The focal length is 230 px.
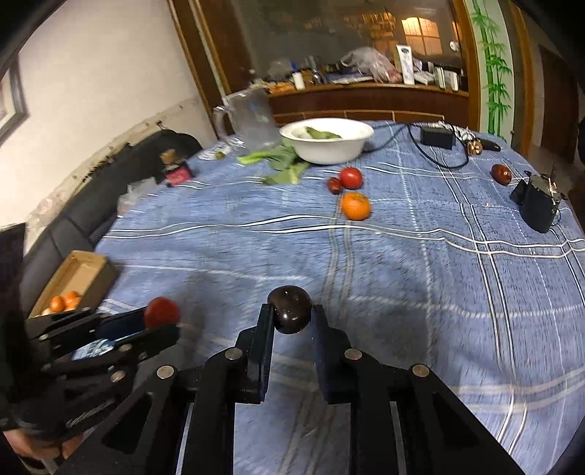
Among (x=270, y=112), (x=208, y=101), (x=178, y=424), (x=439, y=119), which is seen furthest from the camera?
(x=208, y=101)

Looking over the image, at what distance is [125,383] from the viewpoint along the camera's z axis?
3.12 inches

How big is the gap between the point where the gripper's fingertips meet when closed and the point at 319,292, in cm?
5.5

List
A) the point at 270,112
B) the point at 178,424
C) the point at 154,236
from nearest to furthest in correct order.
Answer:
the point at 178,424 < the point at 154,236 < the point at 270,112

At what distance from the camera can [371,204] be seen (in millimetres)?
250

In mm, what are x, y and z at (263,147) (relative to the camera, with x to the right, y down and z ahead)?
(-51, -214, 422)

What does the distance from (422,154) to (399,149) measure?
4.3 centimetres

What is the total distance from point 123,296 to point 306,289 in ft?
0.828

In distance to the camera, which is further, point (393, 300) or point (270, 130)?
point (270, 130)

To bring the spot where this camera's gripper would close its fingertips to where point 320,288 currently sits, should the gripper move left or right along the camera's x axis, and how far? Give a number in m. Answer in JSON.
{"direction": "right", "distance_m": 0.025}

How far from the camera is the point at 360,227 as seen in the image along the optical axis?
199 mm

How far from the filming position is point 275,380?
14.1 centimetres

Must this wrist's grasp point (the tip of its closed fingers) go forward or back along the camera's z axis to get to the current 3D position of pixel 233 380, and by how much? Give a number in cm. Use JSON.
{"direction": "back", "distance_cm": 6.3}

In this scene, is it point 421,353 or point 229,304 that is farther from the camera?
point 229,304

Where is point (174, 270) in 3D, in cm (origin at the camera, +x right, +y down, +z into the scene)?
(-14.0, 2.3, 25.0)

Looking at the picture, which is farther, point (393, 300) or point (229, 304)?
point (229, 304)

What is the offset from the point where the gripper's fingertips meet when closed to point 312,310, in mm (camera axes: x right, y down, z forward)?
(11, -6, -13)

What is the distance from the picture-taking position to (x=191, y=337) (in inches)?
7.05

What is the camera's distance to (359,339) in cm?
14.6

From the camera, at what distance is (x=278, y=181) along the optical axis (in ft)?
1.045

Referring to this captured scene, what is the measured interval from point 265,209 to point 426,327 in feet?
0.721

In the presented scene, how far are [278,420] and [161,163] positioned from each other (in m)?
1.356

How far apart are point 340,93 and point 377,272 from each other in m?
0.837

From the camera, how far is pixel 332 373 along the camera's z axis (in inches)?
2.72

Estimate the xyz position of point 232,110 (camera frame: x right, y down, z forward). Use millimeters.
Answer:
(-113, -283, 375)

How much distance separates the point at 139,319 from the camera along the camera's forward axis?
14.7 centimetres

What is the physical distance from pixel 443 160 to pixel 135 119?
1.609 meters
